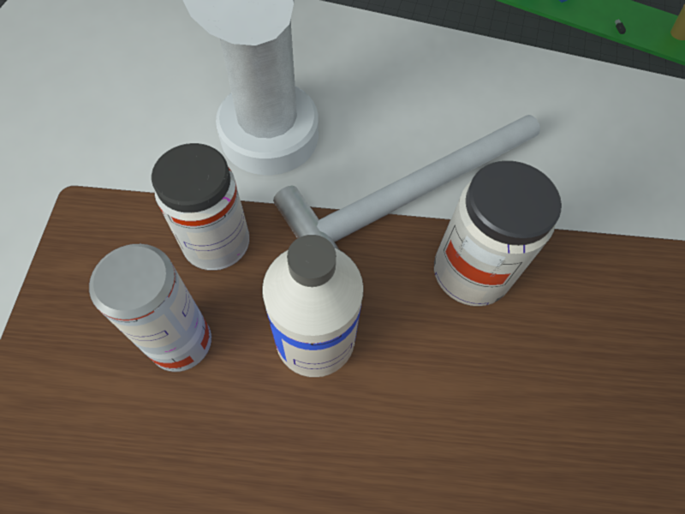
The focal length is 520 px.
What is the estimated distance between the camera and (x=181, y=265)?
0.483m

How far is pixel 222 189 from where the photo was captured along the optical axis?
1.286ft

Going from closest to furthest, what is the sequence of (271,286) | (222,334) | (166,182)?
1. (271,286)
2. (166,182)
3. (222,334)

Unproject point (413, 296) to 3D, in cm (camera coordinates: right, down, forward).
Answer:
(6.6, 3.7, 47.6)

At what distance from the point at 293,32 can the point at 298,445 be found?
18.67 inches

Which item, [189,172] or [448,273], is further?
[448,273]

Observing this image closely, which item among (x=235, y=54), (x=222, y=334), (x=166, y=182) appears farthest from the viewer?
(x=222, y=334)

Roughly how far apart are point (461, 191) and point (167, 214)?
0.290m

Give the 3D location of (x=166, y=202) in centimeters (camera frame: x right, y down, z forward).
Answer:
(-13.1, -4.1, 38.8)

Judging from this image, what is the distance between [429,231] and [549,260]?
117mm

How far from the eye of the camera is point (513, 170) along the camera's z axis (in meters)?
0.386

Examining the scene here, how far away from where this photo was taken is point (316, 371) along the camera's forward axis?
1.388ft

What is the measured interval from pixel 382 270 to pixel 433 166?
117mm

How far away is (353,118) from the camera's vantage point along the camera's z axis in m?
0.572

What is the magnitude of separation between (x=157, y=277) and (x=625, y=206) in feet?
1.500

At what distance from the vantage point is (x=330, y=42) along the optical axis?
62.5cm

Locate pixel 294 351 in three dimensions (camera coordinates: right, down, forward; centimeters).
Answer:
(-3.5, 7.0, 38.4)

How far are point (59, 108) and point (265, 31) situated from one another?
31.0 cm

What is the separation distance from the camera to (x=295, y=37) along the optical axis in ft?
2.057

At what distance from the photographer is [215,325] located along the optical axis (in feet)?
1.501

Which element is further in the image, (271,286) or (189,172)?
(189,172)

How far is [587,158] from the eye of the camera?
557 mm
